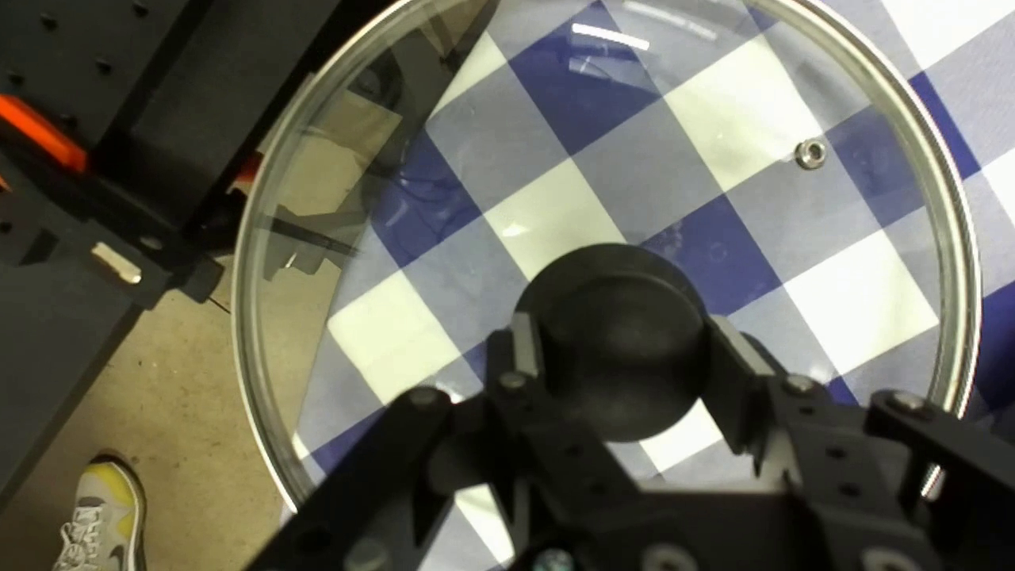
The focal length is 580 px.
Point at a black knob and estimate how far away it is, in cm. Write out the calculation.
Location: (623, 369)
Opposite edges: (576, 250), (666, 430)
Apparent size = √((666 - 576)² + (430 - 250)²) = 201 px
Physical size ≈ 5.6 cm
Depth = focal length × physical size / apparent size = 580 × 5.6 / 201 = 16.2 cm
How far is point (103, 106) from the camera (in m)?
0.222
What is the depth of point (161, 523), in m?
1.278
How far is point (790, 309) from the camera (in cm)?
22.7
